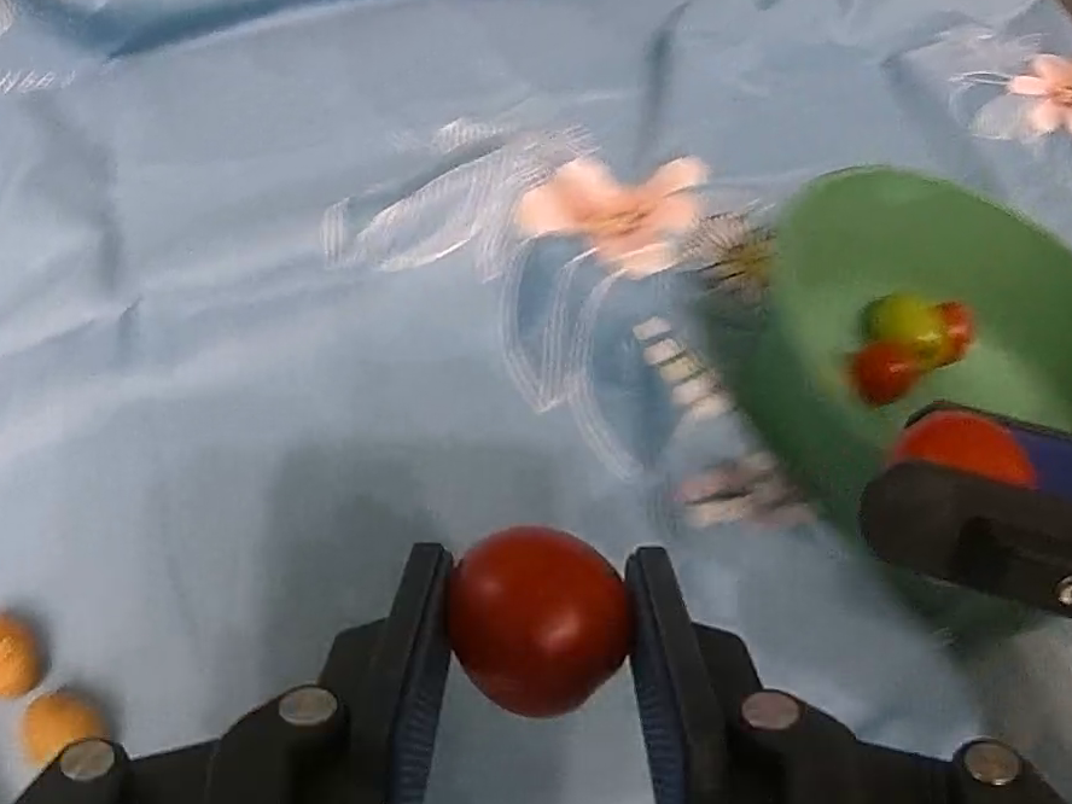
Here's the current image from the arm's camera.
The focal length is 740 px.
Operator: Find the true width of the red tomato at x=536, y=609. A rough figure will do. Reply in plain English.
Robot: It measures about 3 centimeters.
Operator: What is the Euclidean distance between the green bowl at x=1060, y=353 and the red tomato at x=536, y=609? A rough figure will do. Reply in plain English.
Robot: It's about 32 centimeters.
Operator: The green fruit at x=906, y=320 is how far from the blue flowered cloth at x=147, y=277? A rough figure will do. Reply in plain English.
Robot: About 31 centimeters.
